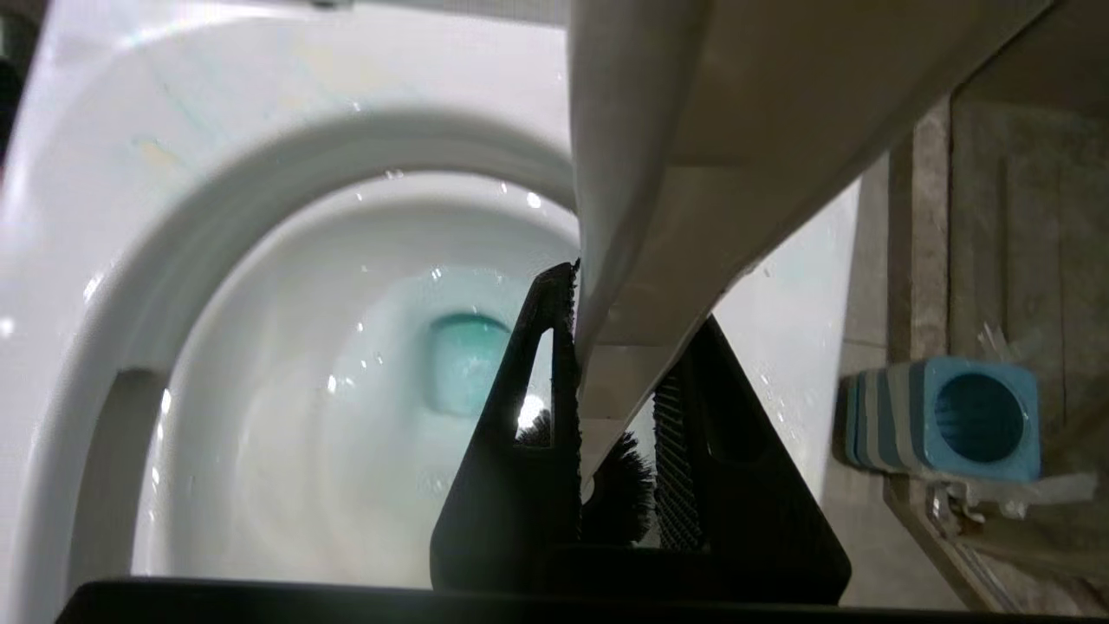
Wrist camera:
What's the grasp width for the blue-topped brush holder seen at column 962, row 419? roughly 99 millimeters
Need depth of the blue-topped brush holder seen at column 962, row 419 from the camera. roughly 488 millimeters
